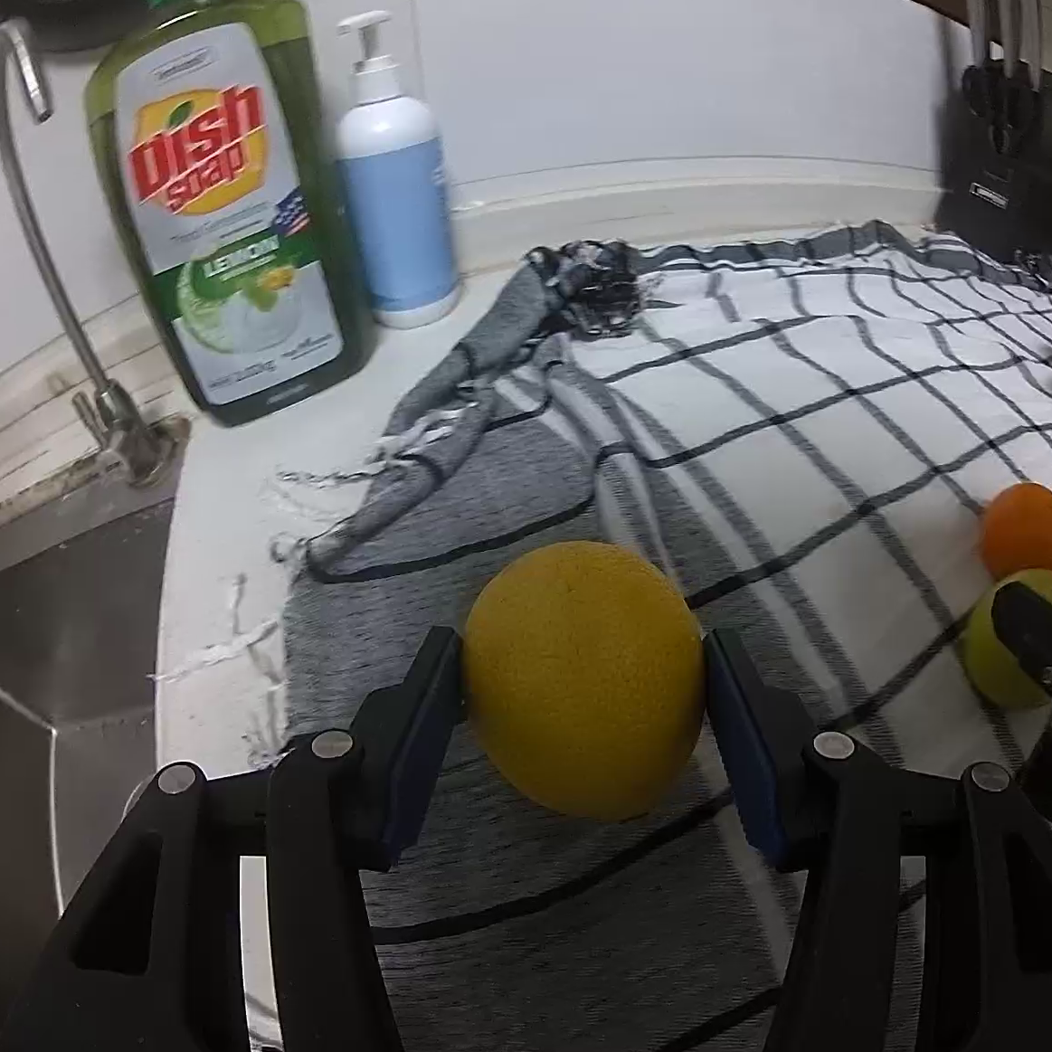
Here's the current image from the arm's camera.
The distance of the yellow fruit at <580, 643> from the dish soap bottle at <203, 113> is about 9.4 inches.
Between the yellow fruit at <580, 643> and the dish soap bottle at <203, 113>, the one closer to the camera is the yellow fruit.
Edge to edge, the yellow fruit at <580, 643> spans 1.8 inches.
